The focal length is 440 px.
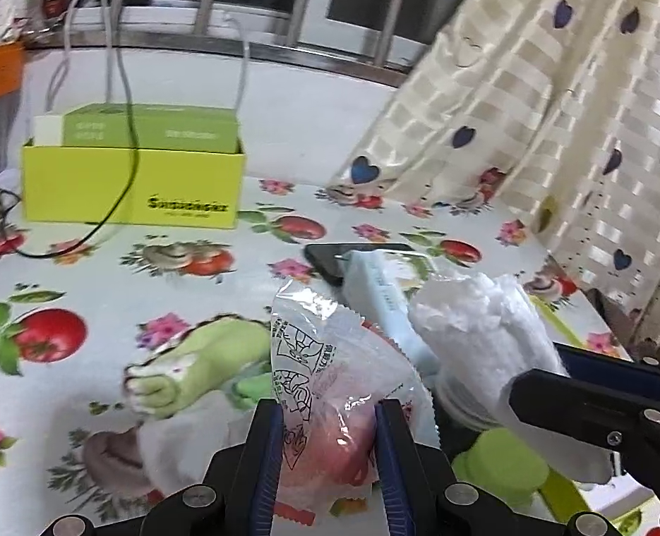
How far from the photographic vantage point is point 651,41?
0.525 meters

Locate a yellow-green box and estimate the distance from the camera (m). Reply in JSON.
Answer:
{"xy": [133, 183], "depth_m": 0.456}

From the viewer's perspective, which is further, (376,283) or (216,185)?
(216,185)

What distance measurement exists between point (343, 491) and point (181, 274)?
1.118ft

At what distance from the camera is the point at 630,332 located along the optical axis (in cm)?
71.9

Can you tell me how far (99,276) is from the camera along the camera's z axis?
1.240 ft

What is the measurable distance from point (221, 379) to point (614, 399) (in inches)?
8.66

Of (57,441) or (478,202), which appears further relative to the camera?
(478,202)

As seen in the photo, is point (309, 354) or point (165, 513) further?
point (309, 354)

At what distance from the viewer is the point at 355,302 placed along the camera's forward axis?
1.282 ft

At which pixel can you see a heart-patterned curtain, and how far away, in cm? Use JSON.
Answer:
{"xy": [610, 77], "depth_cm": 61.2}

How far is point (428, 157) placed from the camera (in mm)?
672

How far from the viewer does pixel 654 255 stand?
0.782 m

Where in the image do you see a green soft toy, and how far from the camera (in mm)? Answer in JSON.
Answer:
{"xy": [193, 366], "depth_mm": 240}

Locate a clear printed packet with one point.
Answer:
(327, 380)

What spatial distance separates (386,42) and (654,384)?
2.084 ft

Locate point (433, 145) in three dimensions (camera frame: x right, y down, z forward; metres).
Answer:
(0.162, -0.195, 0.655)

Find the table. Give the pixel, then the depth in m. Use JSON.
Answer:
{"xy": [158, 281], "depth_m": 0.396}

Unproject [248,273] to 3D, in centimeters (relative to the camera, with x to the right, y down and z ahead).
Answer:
(-8.4, 0.6, 44.2)

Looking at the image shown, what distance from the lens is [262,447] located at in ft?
0.305

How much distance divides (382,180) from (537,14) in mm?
376

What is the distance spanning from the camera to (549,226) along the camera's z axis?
0.754 m
